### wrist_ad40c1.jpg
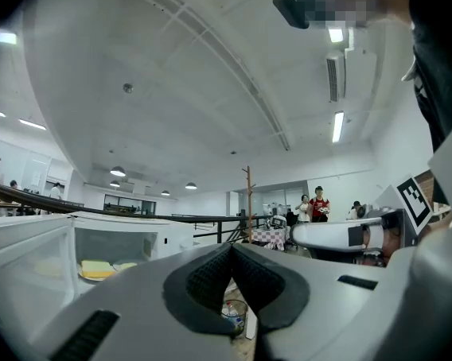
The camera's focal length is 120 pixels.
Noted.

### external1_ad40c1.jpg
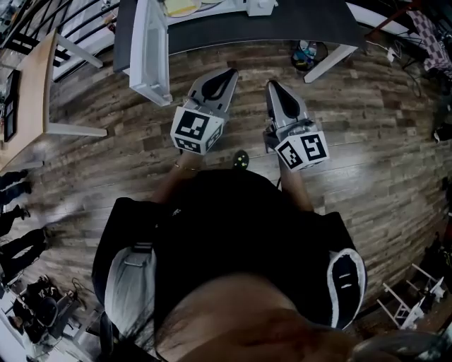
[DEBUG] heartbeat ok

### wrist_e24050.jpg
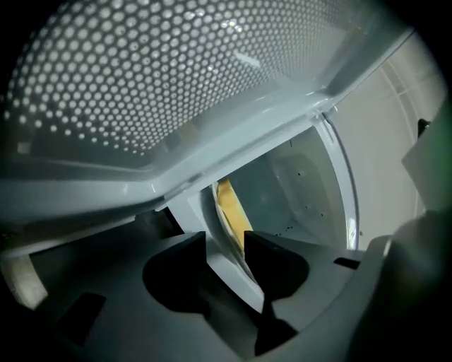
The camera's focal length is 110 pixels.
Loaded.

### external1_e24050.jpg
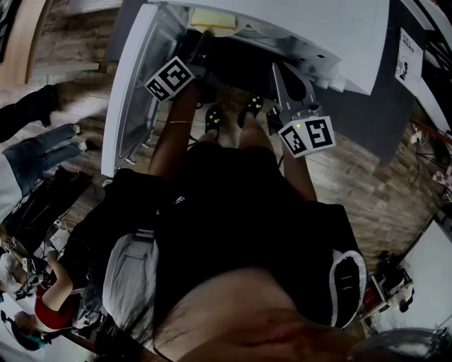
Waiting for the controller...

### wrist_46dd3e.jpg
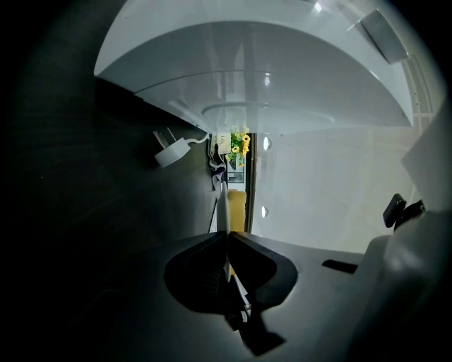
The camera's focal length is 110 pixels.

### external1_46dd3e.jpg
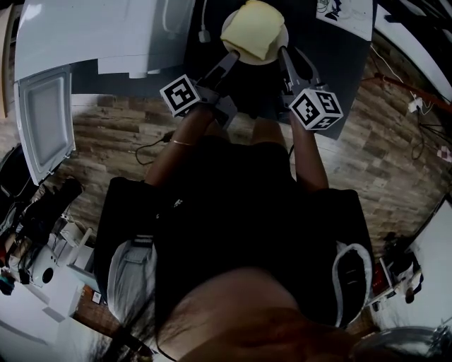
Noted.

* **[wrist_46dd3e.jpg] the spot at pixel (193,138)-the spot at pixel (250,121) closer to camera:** The spot at pixel (250,121)
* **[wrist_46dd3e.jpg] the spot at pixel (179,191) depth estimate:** 0.5 feet
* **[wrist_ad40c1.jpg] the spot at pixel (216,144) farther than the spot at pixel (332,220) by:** 5.0 feet
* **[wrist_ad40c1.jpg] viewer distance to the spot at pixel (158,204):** 19.6 feet
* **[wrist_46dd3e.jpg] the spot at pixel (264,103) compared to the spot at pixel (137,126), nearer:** The spot at pixel (137,126)
